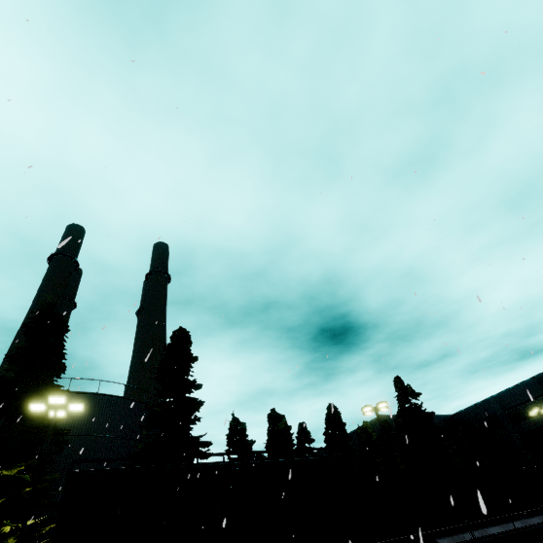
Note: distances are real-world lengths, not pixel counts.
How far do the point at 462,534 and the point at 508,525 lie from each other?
3.06 metres

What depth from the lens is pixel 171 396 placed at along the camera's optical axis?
22.8m

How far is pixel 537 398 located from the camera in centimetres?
4450

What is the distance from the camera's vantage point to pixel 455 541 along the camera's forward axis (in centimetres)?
1307

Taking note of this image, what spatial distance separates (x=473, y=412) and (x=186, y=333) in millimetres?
50010

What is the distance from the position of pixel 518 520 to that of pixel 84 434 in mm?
26115

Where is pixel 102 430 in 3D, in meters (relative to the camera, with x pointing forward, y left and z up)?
(22.65, 12.70, -11.96)

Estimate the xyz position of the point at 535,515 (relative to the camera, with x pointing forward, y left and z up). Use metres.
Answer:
(15.98, -13.08, -12.17)

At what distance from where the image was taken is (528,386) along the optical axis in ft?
150

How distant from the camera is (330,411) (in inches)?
1593

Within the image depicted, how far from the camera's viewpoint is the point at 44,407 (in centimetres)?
1596

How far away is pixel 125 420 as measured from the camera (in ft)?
79.6

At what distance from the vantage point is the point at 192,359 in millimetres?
25526

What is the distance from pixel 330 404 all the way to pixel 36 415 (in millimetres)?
33112

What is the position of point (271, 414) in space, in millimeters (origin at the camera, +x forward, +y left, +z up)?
(42767, 216, -19751)

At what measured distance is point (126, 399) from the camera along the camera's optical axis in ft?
82.9

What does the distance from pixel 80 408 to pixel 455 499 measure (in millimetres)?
19427
